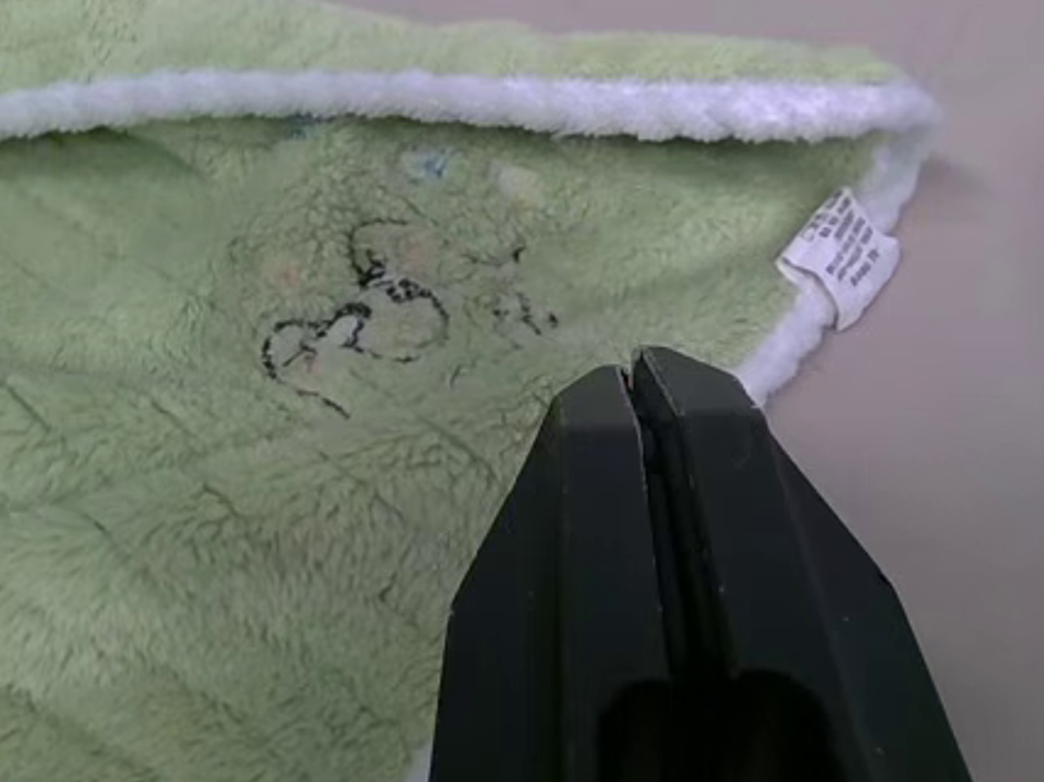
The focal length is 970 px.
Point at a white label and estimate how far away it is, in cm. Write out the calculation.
Location: (839, 250)
Endpoints: (806, 222), (877, 293)
Span in pixels = √((877 - 806)² + (293 - 222)²) = 100 px
True span ≈ 1.6 cm
Depth = focal length · true span / span in pixels = 970 · 1.6 / 100 = 15.5 cm
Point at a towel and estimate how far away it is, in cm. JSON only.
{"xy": [189, 294], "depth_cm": 15.5}
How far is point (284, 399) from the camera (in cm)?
13.9
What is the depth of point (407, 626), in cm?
11.0
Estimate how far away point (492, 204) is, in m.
0.165
